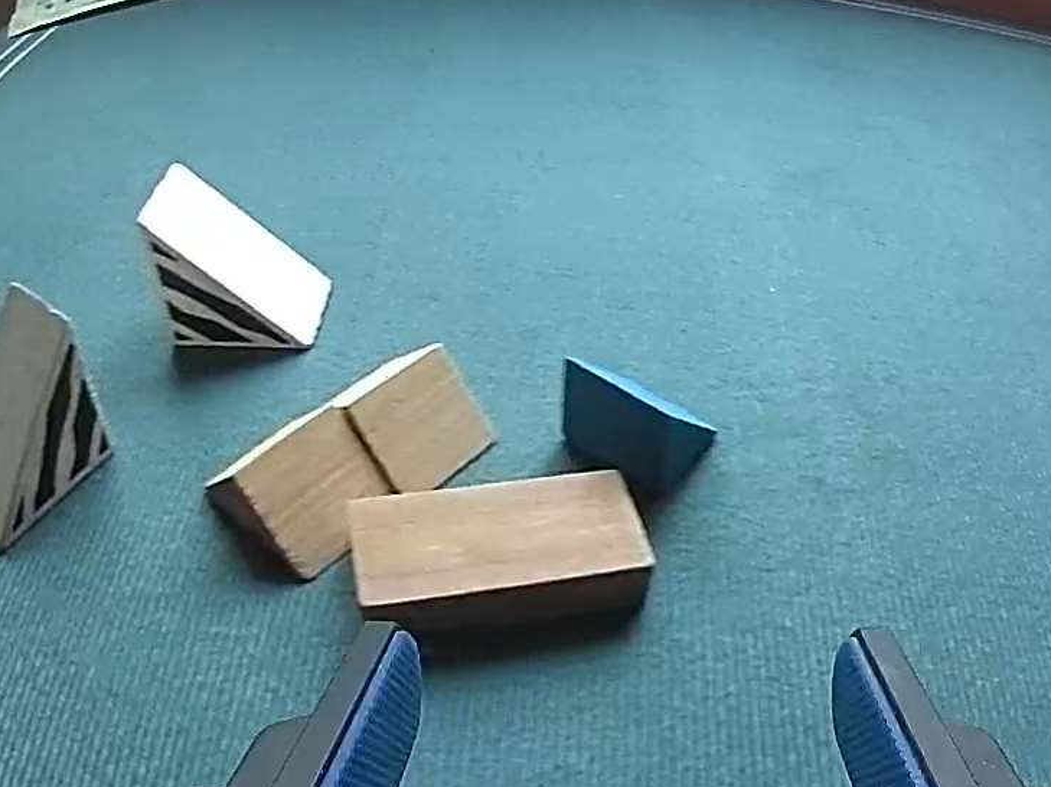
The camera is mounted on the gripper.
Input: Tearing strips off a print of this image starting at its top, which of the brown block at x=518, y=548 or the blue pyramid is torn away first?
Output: The blue pyramid
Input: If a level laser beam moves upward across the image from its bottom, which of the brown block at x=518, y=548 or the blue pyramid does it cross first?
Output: The brown block
